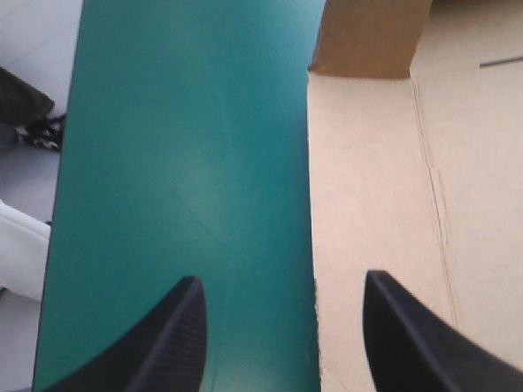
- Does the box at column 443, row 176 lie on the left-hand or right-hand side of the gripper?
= right
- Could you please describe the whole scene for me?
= The camera looks down on a flat teal-green surface with brown cardboard lying on the right side. Two dark gripper fingers reach in from the bottom edge. On the left, past the edge of the green surface, there is a pale area with some dark and white items.
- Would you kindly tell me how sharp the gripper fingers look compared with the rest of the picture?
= The gripper fingers look blurry and out of focus, while the surfaces beyond them are clearer.
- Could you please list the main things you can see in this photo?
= Green surface, brown cardboard, dark gripper fingers
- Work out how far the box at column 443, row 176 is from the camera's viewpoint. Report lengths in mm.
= 366
